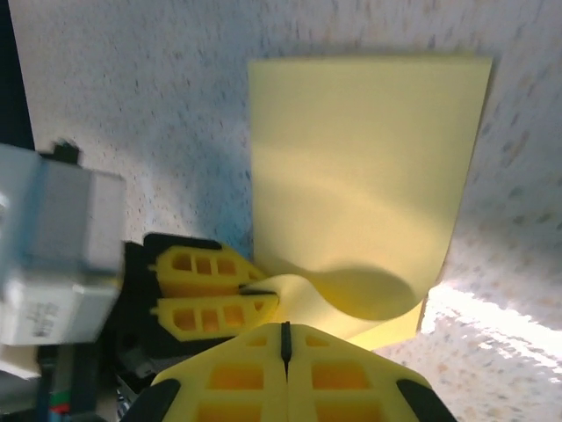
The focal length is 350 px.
<question>Which lies at a shorter distance from the camera: the sheet located at (360, 176) or point (197, 357)? Reply in plain English.</question>
<answer>The sheet located at (360, 176) and point (197, 357) differ in depth, and the closer of them is point (197, 357).</answer>
<question>Quick one: depth of point (409, 170)? Reply in plain English.</question>
<answer>Point (409, 170) lies at roughly 121 mm from the camera.</answer>
<question>I'd like to know the distance between the sheet located at (360, 176) and point (478, 388). Reply in plain English.</question>
<answer>The Euclidean distance from the sheet located at (360, 176) to point (478, 388) measures 86 mm.</answer>
<question>What's the as-the-crow-flies distance from point (409, 170) to point (464, 82)? Reply in plain English.</question>
<answer>The estimated distance from point (464, 82) to point (409, 170) is 32 mm.</answer>
<question>How far away does point (15, 155) sit from the point where this was shot? Reply in plain English.</question>
<answer>The range from the camera to point (15, 155) is 93 mm.</answer>
<question>At what distance from the camera does point (17, 274) appear? Reply in plain English.</question>
<answer>Seen from the camera, point (17, 274) lies at a depth of 83 mm.</answer>
<question>From the camera's point of view, is point (399, 269) or point (464, 82) farther away? Reply in plain English.</question>
<answer>Of the two, point (464, 82) and point (399, 269), the farther is point (399, 269).</answer>
